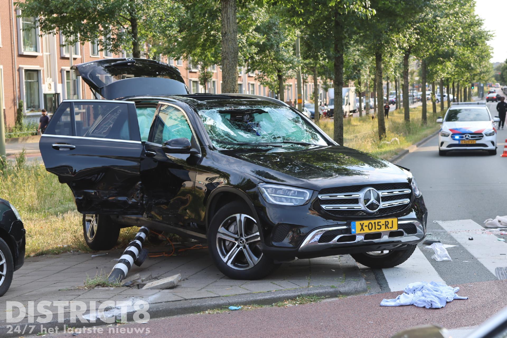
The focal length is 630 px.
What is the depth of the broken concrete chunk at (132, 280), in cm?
605.5
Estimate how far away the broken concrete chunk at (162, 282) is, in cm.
583.2
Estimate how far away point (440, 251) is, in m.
7.188
